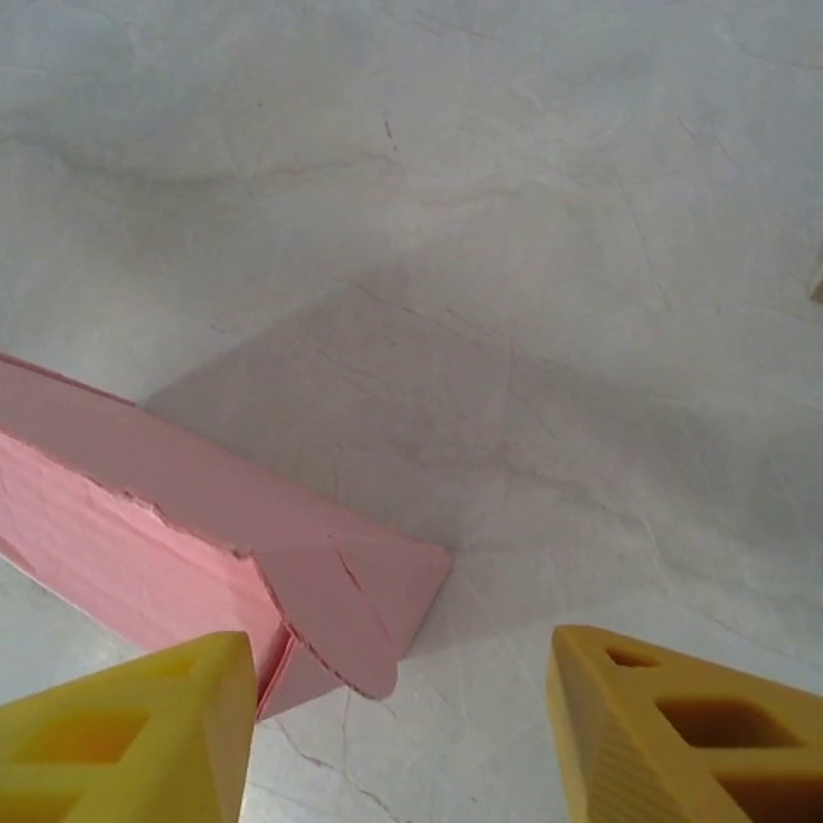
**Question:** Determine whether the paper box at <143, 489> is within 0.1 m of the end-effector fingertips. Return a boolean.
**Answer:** true

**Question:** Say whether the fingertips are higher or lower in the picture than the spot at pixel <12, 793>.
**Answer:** higher

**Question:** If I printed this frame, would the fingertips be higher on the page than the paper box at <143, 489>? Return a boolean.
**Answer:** false

